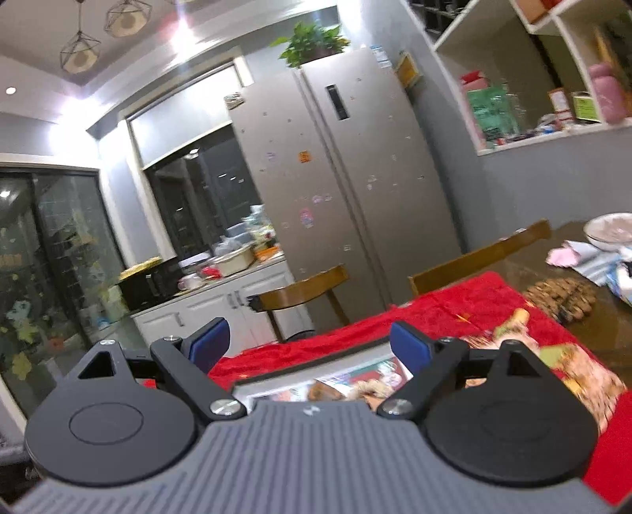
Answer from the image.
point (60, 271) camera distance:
147.3 centimeters.
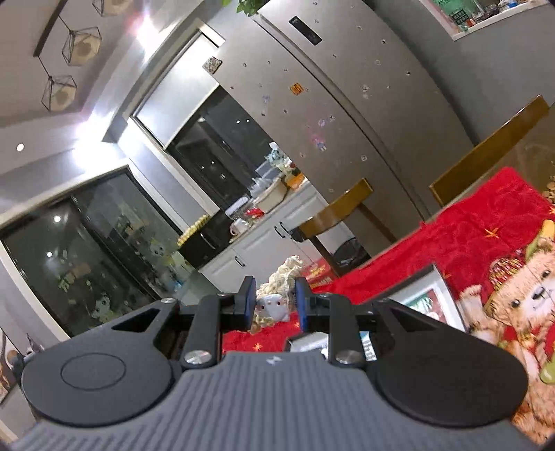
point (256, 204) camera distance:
201.5 centimeters.
